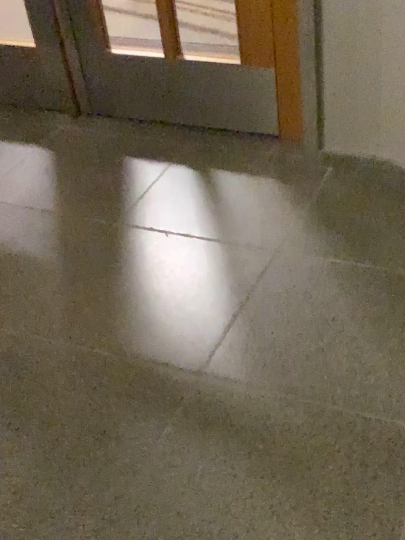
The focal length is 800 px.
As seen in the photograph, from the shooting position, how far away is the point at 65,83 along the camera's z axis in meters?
3.92

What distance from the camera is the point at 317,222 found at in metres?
3.02

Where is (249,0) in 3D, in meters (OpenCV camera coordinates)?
(0.19, -1.08, 3.27)

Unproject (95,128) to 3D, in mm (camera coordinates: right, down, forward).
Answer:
(-508, -672, 3883)

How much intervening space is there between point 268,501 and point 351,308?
802 millimetres

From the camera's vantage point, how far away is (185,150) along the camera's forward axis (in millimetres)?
3586

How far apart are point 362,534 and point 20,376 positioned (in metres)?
1.20

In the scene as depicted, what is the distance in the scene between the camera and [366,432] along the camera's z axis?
2171mm

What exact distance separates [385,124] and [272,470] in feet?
5.23

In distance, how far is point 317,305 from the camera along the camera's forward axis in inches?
104

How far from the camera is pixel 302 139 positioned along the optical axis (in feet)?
11.0

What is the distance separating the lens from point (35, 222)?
10.7 feet

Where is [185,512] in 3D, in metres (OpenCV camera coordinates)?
(-0.04, 0.63, 2.04)

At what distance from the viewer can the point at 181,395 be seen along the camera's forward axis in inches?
93.8

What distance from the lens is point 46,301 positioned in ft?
9.31
